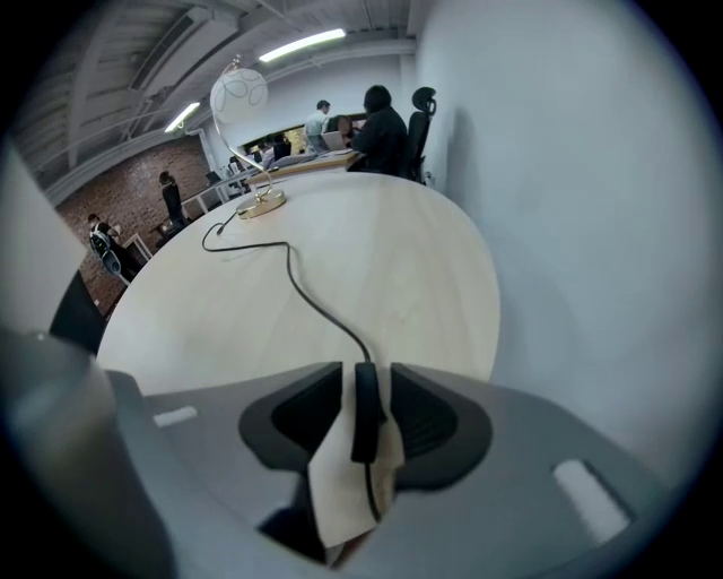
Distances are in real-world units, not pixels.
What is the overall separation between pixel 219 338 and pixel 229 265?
15.2 cm

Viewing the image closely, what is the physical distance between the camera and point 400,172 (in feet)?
3.55

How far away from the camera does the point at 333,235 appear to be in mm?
265

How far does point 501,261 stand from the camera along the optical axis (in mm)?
573

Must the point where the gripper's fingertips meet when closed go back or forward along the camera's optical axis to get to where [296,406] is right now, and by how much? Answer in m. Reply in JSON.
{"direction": "back", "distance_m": 0.042}

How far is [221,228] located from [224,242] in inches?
4.76

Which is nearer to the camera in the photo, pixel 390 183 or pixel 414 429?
pixel 414 429

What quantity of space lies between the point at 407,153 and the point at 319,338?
1.34 m

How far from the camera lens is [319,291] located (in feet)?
0.60

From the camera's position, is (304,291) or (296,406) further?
(304,291)

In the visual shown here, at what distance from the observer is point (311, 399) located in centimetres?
7.4

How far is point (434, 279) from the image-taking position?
7.03 inches

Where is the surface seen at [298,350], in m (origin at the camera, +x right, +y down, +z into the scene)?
(-0.054, 0.056, 0.138)

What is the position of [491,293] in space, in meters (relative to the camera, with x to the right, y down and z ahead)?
(0.139, 0.008, 0.156)

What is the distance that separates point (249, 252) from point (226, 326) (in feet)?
0.51

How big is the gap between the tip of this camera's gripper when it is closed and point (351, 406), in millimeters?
42

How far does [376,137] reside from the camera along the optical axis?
974mm

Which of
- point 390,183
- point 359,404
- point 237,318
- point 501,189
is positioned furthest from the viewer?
point 501,189

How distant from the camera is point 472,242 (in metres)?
0.22

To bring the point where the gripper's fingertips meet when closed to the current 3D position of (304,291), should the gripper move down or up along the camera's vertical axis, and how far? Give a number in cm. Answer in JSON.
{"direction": "up", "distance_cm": 4.7}

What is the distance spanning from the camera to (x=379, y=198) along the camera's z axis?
1.204 ft

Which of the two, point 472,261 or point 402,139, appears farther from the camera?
point 402,139

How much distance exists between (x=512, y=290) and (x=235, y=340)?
2.514 ft

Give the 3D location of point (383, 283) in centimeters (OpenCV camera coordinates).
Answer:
(2.3, -0.3, 18.3)

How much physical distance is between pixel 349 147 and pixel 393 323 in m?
1.94

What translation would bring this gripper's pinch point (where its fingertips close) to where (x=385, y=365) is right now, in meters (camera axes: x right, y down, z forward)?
(0.025, 0.008, 0.015)

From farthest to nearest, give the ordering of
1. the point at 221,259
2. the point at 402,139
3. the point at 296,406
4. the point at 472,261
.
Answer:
the point at 402,139 → the point at 221,259 → the point at 472,261 → the point at 296,406
